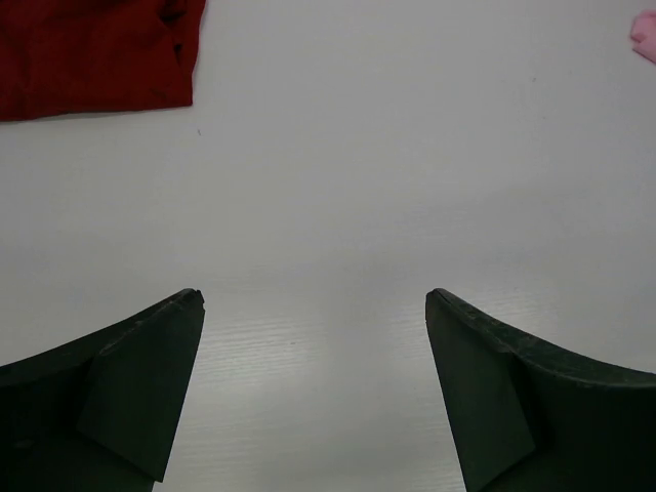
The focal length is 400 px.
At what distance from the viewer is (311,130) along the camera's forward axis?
0.403m

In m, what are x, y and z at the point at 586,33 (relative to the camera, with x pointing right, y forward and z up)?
(0.302, 0.467, 0.257)

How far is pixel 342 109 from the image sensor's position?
413mm

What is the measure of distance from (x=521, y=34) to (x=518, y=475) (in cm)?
51.7

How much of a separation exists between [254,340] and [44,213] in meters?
0.227

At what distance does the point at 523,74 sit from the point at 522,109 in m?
0.049

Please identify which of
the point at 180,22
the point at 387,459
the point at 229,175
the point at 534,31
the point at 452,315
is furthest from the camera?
the point at 534,31

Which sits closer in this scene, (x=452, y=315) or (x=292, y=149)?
(x=452, y=315)

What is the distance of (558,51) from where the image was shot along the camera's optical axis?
0.455m

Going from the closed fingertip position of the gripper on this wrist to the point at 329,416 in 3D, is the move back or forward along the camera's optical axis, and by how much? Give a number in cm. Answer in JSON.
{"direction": "forward", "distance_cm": 16.6}

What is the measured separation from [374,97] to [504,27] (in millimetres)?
192

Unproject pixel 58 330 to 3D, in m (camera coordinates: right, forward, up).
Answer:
(-0.225, 0.328, -0.065)

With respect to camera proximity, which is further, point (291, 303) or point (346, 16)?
point (346, 16)

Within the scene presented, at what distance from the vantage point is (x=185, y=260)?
0.353 metres

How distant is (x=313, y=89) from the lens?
420 millimetres

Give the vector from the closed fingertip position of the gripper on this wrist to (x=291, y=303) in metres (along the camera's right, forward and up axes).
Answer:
(-0.028, 0.195, -0.028)

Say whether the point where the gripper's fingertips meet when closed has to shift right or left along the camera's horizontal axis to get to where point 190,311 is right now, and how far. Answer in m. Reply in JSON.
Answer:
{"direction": "left", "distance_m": 0.042}

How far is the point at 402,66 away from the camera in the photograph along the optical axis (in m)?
0.436

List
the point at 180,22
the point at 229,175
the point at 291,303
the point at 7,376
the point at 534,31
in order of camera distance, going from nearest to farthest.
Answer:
1. the point at 7,376
2. the point at 291,303
3. the point at 229,175
4. the point at 180,22
5. the point at 534,31

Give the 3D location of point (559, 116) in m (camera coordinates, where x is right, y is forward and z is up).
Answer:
(0.243, 0.423, 0.144)

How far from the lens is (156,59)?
397 mm

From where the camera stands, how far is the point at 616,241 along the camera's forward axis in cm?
37.7

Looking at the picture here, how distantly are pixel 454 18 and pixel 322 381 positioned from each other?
0.430 metres

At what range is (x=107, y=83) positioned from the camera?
1.256 ft

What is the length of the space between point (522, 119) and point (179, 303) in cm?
41.5

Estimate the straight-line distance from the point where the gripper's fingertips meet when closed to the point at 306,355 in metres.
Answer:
0.194
